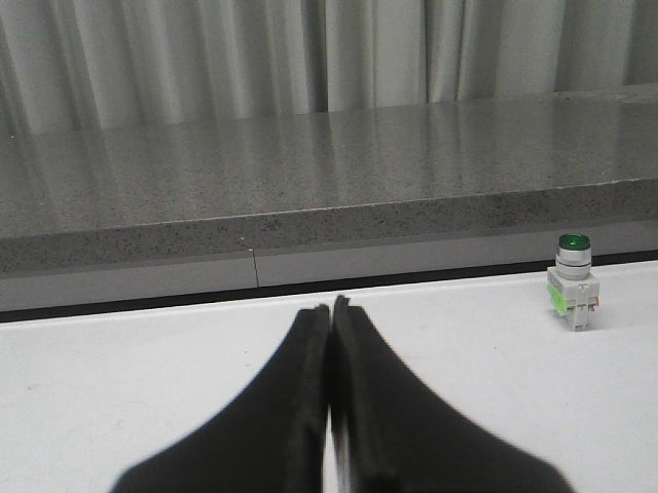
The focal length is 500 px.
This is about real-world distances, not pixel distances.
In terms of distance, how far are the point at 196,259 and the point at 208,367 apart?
127mm

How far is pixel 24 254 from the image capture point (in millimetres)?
507

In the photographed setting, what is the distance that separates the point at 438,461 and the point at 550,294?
0.443 meters

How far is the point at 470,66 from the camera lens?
1095 millimetres

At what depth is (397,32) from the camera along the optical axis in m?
1.037

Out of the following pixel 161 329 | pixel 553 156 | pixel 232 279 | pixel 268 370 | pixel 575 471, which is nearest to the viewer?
pixel 268 370

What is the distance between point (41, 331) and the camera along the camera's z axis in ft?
1.681

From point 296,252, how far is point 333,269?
0.046m

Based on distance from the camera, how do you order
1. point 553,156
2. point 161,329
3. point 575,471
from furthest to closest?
point 553,156 > point 161,329 > point 575,471

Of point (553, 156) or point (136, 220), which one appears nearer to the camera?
point (136, 220)

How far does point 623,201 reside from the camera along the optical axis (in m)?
0.516

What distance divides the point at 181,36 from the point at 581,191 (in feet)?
2.682

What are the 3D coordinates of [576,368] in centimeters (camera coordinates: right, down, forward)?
(19.4, 11.4, 40.1)

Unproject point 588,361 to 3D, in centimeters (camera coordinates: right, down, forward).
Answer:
(20.7, 11.0, 40.7)

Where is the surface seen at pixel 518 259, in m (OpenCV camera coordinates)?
(0.205, 0.039, 0.549)

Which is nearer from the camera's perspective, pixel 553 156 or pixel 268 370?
pixel 268 370

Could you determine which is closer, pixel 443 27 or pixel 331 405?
pixel 331 405

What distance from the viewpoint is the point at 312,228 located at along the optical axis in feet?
1.688

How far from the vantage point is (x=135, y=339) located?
1.600 feet

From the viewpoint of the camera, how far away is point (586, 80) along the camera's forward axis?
1.173m

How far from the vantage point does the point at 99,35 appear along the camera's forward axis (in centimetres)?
99.4

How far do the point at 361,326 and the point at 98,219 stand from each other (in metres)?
0.488

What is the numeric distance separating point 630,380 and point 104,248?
48.0 centimetres
